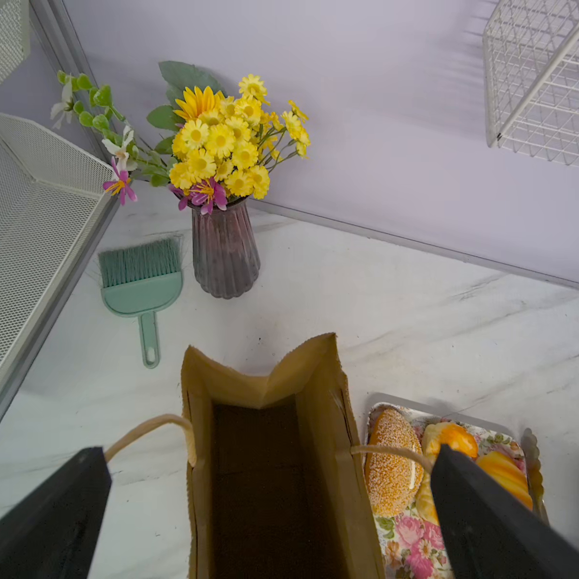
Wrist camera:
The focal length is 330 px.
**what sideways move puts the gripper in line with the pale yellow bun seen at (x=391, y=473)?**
Right by 13.2 cm

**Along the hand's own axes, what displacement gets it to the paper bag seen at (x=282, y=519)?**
Left by 0.1 cm, then down by 32.0 cm, then forward by 16.5 cm

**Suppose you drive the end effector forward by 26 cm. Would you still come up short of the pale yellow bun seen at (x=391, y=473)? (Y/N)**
N

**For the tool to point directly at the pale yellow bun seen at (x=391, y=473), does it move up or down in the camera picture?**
Down

